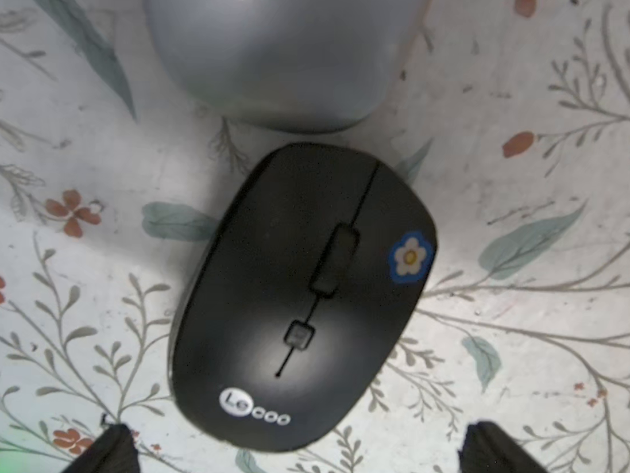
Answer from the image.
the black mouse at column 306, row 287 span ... 8 centimeters
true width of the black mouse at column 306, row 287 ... 5 centimeters
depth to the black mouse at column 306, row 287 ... 9 centimeters
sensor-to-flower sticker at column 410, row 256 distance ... 10 centimeters
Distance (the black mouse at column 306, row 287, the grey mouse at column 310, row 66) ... 5 centimeters
